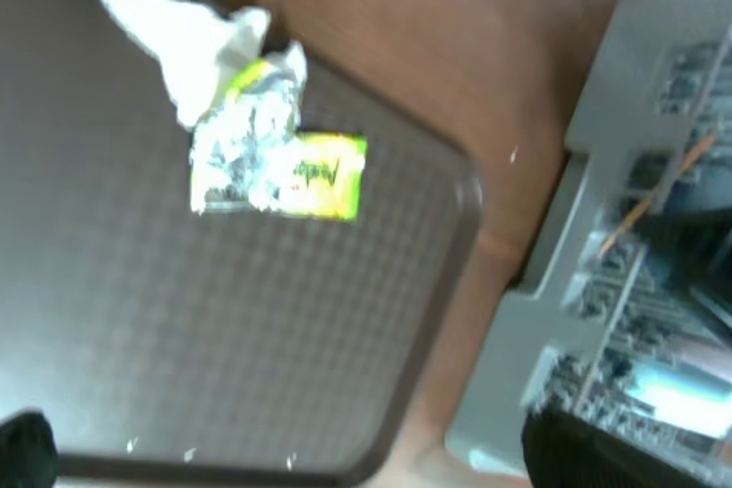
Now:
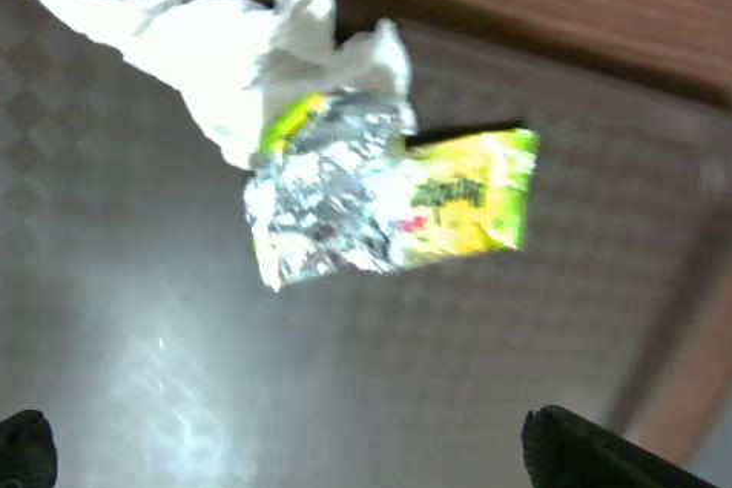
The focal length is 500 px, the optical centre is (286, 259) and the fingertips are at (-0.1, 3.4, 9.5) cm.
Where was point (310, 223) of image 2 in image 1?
[233, 165]
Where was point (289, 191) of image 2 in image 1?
[224, 138]
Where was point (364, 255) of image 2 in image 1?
[262, 198]
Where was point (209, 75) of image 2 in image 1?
[185, 51]
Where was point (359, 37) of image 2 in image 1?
[275, 52]
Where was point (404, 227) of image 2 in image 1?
[288, 186]
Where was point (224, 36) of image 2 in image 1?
[199, 28]
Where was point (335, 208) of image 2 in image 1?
[250, 158]
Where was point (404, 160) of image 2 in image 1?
[294, 138]
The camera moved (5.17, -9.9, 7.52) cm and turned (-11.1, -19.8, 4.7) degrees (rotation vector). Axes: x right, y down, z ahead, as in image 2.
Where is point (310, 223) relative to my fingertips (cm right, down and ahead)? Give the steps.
Same point in image 1: (233, 165)
Lens distortion: small
Without the rotation = (233, 165) rotated by (11.1, 19.8, -4.7) degrees = (398, 53)
Disparity in y = 53 - 223 = -170 px
Pixels from centre = 53 - 259 = -206 px
Depth = (focal length * move down - pixels from centre * move ahead) / disparity = (500 * (-9.9) - (-206) * 7.52) / (-170) = (-4950 - (-1549.12)) / (-170) = -3400.88 / (-170) = 20.0 cm
Right of the camera = (x - centre x) * depth / focal length = (310 - 286) * 20.0 / 500 = 1.0 cm
Down from the camera = (y - centre y) * depth / focal length = (223 - 259) * 20.0 / 500 = -1.4 cm
From the fingertips = (right, down, depth) - fingertips = (1.0, -1.4, 20.0) - (-0.1, 3.4, 9.5) = (1.1, -4.8, 10.5) cm
Between the fingers? no
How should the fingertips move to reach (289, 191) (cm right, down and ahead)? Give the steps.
Same point in image 1: (224, 138)
Lens distortion: small
Without the rotation = (224, 138) rotated by (11.1, 19.8, -4.7) degrees = (386, 24)
Disparity in y = 24 - 191 = -167 px
Pixels from centre = 24 - 259 = -235 px
Depth = (focal length * move down - pixels from centre * move ahead) / disparity = (500 * (-9.9) - (-235) * 7.52) / (-167) = (-4950 - (-1767.2)) / (-167) = -3182.8 / (-167) = 19.1 cm
Right of the camera = (x - centre x) * depth / focal length = (289 - 286) * 19.1 / 500 = 0.1 cm
Down from the camera = (y - centre y) * depth / focal length = (191 - 259) * 19.1 / 500 = -2.6 cm
From the fingertips = (right, down, depth) - fingertips = (0.1, -2.6, 19.1) - (-0.1, 3.4, 9.5) = (0.2, -6.0, 9.6) cm
Between the fingers? no
